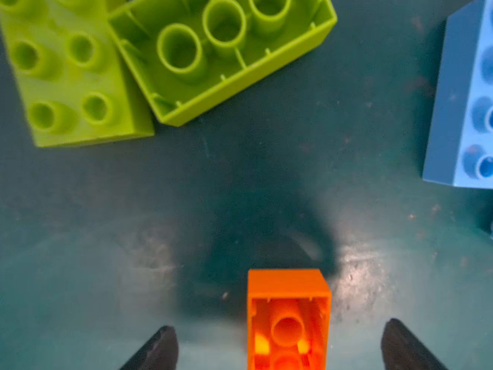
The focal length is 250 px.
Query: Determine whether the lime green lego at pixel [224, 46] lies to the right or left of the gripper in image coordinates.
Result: left
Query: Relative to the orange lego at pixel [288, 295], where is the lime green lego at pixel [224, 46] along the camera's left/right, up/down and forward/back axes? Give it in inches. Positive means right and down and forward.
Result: -0.8, -3.2, -0.8
